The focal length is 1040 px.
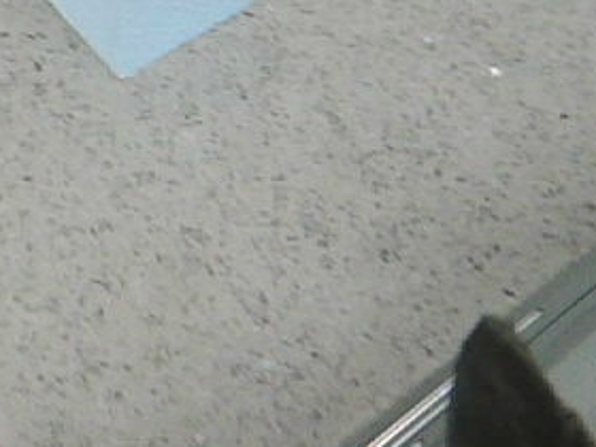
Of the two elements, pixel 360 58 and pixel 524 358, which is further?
pixel 360 58

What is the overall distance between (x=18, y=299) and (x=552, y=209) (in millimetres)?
169

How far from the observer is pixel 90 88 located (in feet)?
1.11

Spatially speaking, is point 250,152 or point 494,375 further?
point 250,152

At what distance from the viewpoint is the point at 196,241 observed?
31.7cm

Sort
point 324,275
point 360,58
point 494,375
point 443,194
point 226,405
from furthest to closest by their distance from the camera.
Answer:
1. point 360,58
2. point 443,194
3. point 324,275
4. point 226,405
5. point 494,375

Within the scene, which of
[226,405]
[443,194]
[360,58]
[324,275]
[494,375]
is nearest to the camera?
[494,375]

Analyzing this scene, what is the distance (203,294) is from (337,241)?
0.05 meters

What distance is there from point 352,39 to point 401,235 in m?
0.08

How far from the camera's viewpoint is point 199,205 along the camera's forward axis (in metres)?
0.32

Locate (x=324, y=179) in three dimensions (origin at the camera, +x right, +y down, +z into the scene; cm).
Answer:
(0.8, -1.4, 33.6)

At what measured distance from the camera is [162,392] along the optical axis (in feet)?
0.95

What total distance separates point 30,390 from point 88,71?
0.371 feet

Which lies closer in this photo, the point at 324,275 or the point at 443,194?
the point at 324,275

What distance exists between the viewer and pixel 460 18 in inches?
14.97

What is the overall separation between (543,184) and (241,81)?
0.336 feet

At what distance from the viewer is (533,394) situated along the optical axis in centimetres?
10.0

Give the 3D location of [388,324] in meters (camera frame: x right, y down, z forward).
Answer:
(0.026, 0.030, 0.314)

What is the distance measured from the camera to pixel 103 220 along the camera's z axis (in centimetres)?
31.5

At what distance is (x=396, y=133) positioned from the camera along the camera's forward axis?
35.0 cm

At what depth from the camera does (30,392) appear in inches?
11.17

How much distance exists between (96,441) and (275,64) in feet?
0.47

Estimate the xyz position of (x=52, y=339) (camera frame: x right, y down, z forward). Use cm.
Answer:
(-7.0, 3.3, 29.2)
